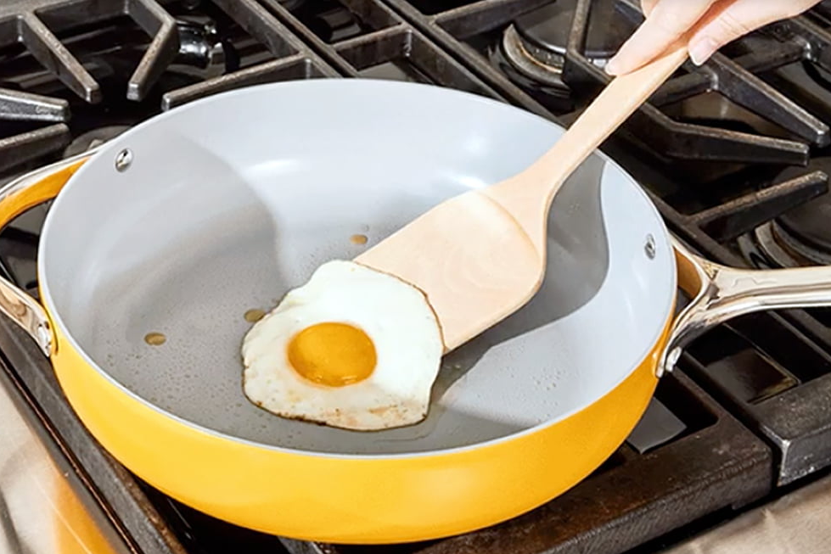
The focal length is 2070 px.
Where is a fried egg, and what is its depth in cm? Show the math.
Position in the image: (345, 351)
Edge pixels: (244, 364), (440, 339)
Size in the image = sqrt((440 - 244)^2 + (364 - 339)^2) = 198 px
Actual size: about 8.7 cm
Depth = focal length * actual size / size in the image = 2070 * 8.7 / 198 = 91.0 cm
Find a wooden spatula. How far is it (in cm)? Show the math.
Position in the image: (506, 220)
Edge pixels: (429, 297), (683, 43)
Size in the image = sqrt((683 - 429)^2 + (297 - 43)^2) = 359 px
Actual size: about 16.2 cm
Depth = focal length * actual size / size in the image = 2070 * 16.2 / 359 = 93.4 cm
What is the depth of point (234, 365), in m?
0.914
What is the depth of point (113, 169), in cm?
94.4
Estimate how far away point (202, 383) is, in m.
0.903
